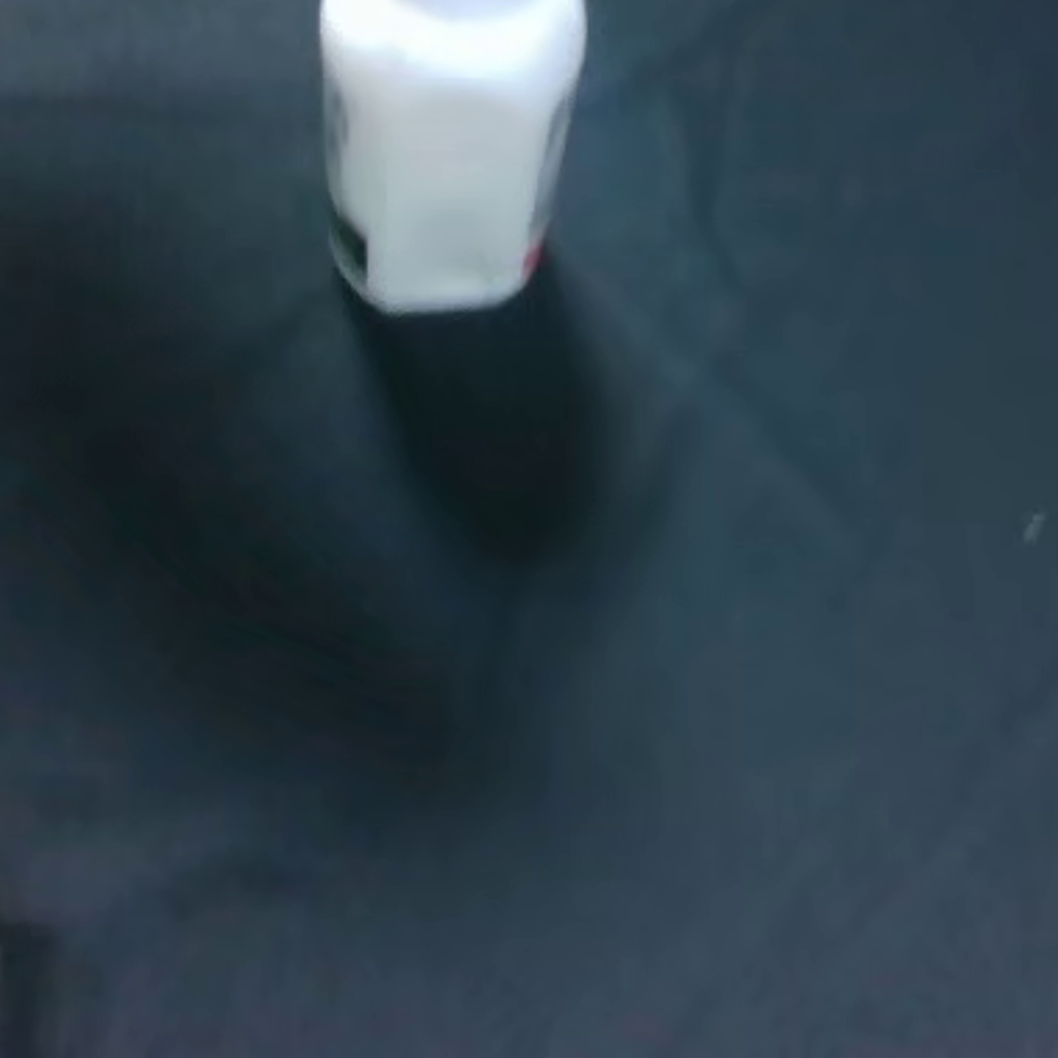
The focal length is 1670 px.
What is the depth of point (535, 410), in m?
0.446
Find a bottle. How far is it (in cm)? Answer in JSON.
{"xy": [449, 26], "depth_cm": 34.0}
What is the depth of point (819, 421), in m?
0.456
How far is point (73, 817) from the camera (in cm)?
39.1
